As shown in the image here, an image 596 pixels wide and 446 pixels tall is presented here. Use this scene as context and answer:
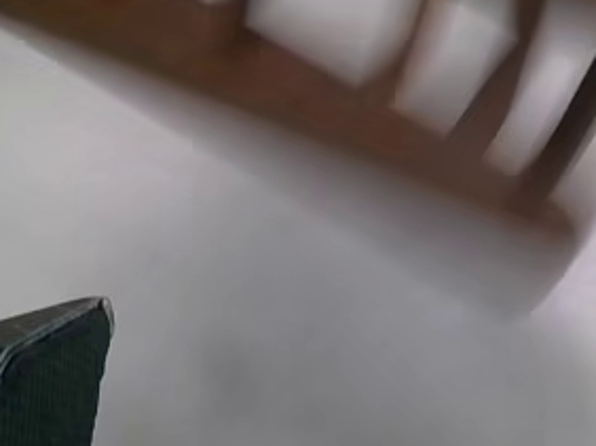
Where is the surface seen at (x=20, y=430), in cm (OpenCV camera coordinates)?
(-2.5, 1.9, 7.5)

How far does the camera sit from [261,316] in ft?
0.572

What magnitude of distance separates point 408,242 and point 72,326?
114mm

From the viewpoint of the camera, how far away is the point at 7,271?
17.2 cm

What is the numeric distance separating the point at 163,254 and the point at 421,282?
0.057 metres

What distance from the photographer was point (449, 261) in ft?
0.626

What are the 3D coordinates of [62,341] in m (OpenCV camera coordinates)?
(-0.024, 0.012, 0.087)

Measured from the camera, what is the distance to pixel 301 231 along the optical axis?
7.52 inches

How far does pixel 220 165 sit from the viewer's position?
200 mm

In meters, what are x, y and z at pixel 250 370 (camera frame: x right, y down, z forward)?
(-0.009, 0.030, 0.165)

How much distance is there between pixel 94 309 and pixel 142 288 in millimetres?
74

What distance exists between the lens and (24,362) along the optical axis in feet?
0.252

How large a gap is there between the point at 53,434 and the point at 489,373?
0.365ft

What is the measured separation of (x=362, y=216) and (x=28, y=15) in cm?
10.1

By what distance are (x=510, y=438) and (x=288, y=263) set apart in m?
0.060

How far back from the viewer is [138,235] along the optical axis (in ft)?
0.601

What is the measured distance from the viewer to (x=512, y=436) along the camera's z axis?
0.163m

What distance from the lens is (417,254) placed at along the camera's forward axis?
0.625ft
